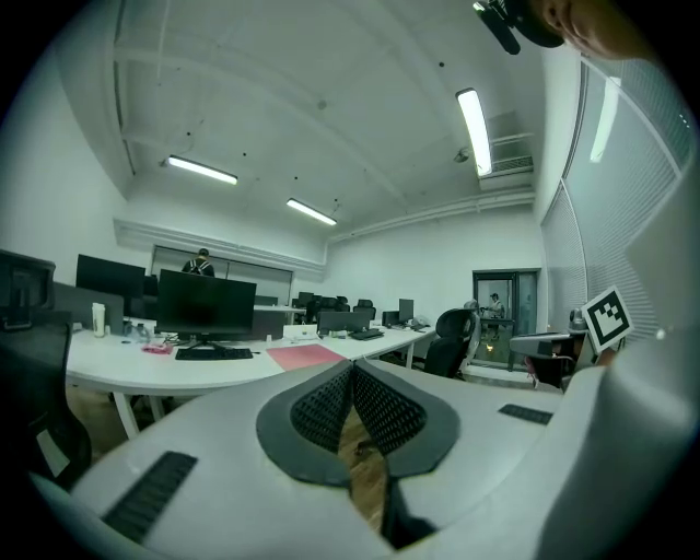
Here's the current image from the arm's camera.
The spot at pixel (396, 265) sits 3488 mm from the camera.
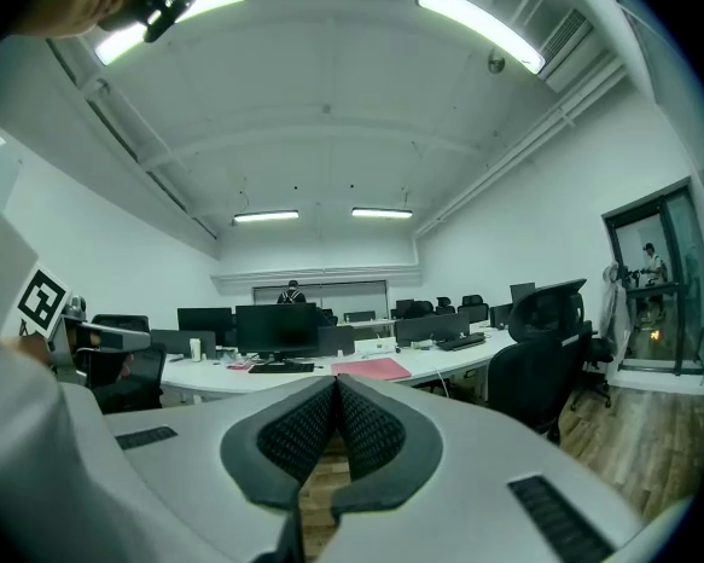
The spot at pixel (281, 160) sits 2373 mm from the camera.
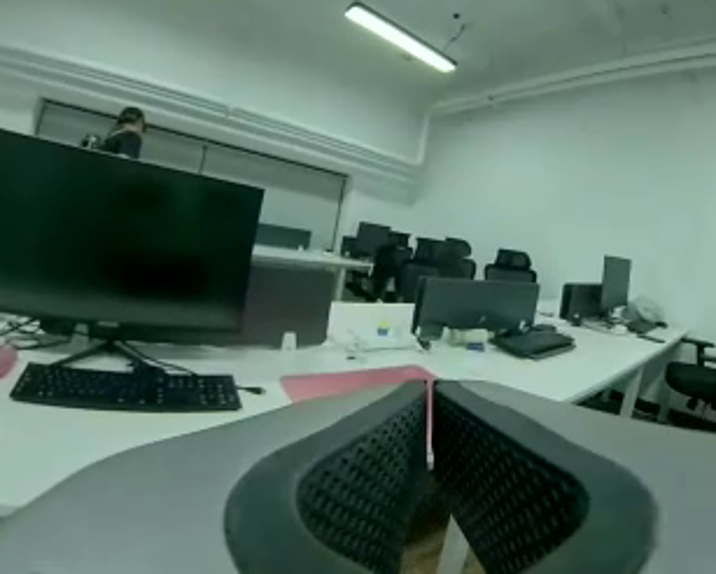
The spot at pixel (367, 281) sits 3868 mm from the camera.
